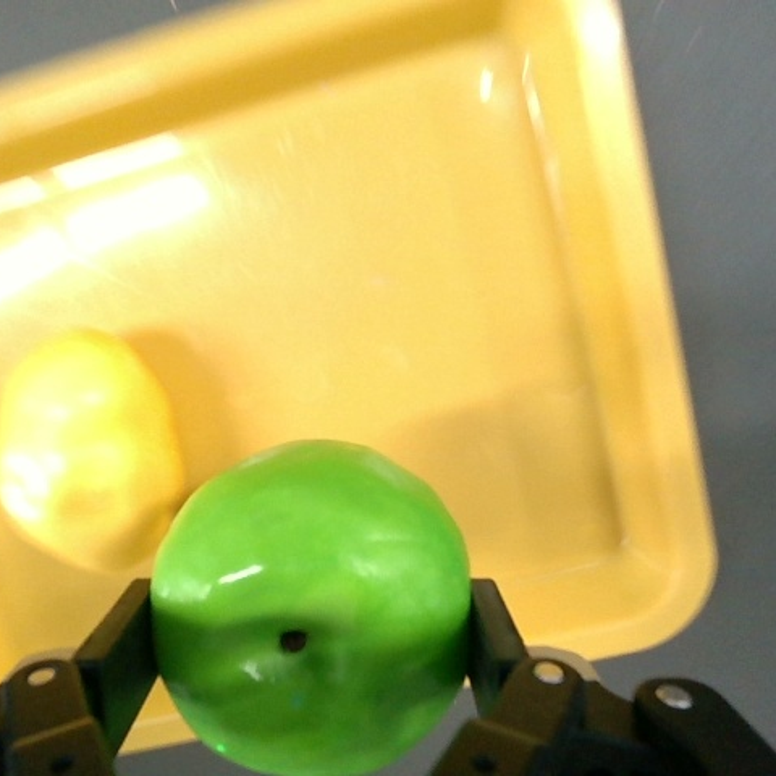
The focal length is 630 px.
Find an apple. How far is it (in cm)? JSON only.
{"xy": [307, 608], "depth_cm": 12.1}
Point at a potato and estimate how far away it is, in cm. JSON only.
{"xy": [86, 448], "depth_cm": 20.8}
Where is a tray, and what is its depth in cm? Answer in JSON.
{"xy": [468, 291], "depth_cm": 24.6}
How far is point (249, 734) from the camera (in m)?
0.126
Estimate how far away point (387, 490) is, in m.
0.134
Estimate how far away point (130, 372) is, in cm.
22.3
